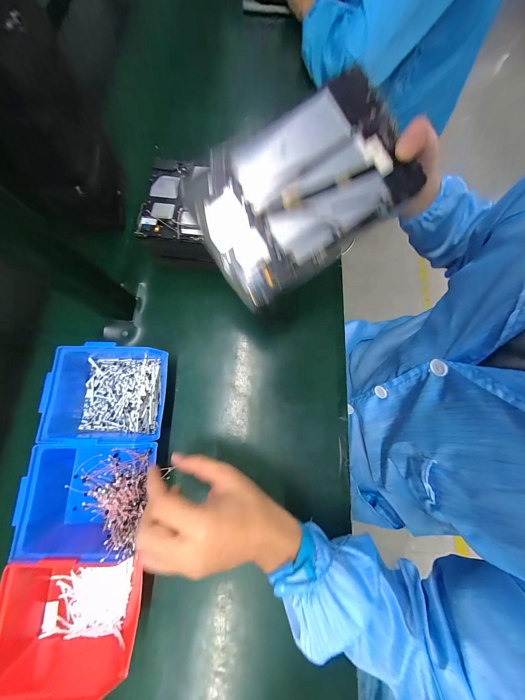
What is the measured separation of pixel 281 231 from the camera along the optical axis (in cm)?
24.5

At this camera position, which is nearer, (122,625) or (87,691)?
(87,691)

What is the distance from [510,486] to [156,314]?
0.45 meters

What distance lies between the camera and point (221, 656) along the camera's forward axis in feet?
0.90

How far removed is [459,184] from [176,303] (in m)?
0.46

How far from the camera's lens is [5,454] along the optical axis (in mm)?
803

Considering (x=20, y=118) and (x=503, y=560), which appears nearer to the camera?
(x=503, y=560)

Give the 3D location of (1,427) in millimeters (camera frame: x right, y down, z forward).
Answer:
(-932, 275, 794)

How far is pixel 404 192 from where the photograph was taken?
10.01 inches

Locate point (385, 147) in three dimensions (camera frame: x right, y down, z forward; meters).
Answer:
(0.132, -0.218, 0.239)

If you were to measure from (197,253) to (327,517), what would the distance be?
45.5 centimetres

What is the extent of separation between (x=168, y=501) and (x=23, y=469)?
1.06 m

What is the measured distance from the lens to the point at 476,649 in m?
0.18

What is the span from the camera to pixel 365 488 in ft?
1.42

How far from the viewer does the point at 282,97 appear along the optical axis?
56.9cm

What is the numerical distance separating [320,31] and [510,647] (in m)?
0.82

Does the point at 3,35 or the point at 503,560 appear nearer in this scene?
the point at 503,560

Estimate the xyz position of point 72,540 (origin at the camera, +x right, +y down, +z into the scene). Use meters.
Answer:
(-0.230, 0.232, 0.270)

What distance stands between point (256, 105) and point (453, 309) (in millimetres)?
687

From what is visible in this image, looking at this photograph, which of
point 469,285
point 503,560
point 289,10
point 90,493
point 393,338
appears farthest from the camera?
point 289,10

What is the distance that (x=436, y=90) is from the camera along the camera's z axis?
538 millimetres

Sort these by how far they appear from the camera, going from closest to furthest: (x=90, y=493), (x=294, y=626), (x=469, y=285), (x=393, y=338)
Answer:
(x=294, y=626), (x=469, y=285), (x=90, y=493), (x=393, y=338)

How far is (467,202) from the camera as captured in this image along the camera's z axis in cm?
32.4
